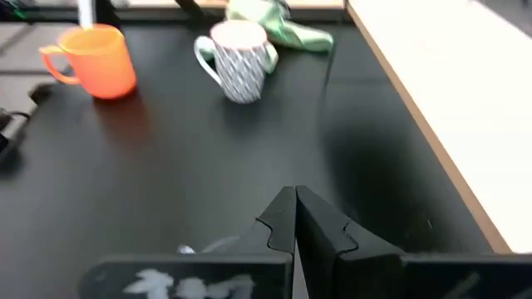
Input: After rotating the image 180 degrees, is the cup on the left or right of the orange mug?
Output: left
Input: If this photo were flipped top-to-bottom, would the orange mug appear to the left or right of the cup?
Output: left
